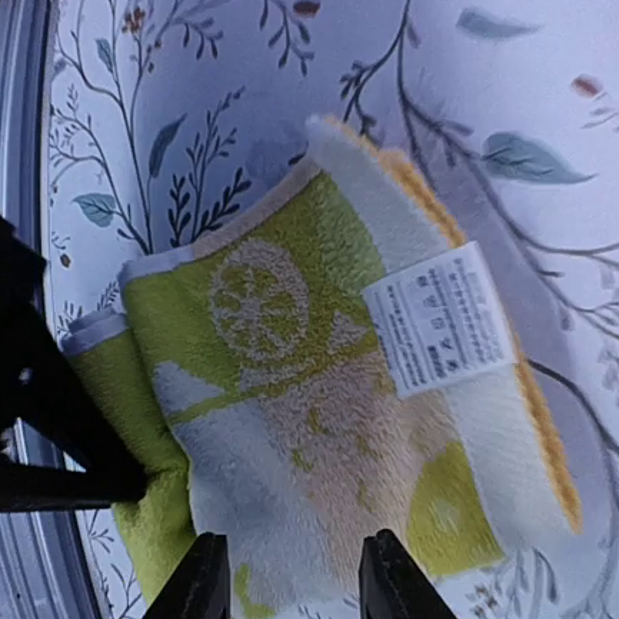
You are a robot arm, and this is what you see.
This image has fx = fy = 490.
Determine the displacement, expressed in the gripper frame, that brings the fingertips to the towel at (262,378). Looks like 0.009 m left, 0.002 m up and 0.063 m forward.
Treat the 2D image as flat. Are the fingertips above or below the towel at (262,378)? In the 2D image, the fingertips are below the towel at (262,378).
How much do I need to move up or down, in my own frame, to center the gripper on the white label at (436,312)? Offset is 0.033 m up.
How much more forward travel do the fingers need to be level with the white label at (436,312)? Estimated 0.047 m.
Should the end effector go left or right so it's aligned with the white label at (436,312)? Right for the white label at (436,312).
